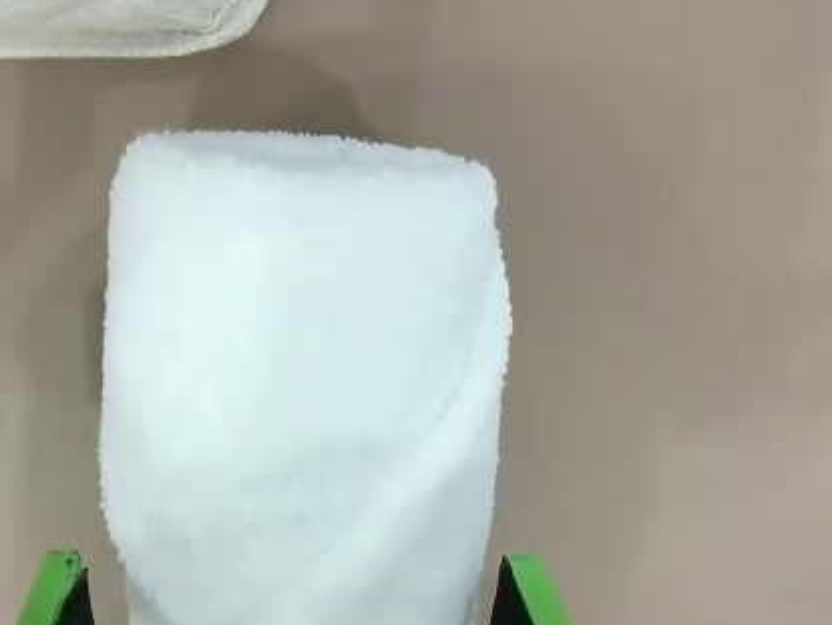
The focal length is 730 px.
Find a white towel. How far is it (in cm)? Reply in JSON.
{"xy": [308, 320], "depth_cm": 10.4}
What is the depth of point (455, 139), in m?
0.17
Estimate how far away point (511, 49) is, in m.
0.16
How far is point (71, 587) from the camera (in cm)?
11.8
